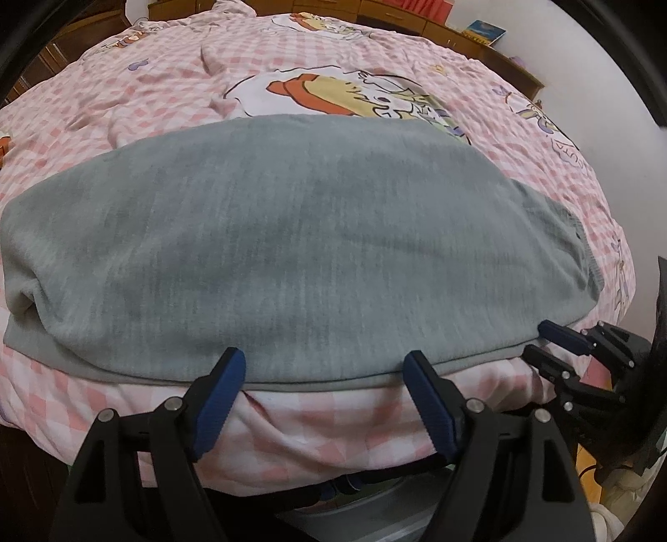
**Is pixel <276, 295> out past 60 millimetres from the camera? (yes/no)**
Yes.

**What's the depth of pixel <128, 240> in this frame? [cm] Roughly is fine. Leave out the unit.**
11

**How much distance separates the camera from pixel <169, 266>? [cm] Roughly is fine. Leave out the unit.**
11

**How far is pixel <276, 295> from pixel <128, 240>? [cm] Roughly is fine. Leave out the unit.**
9

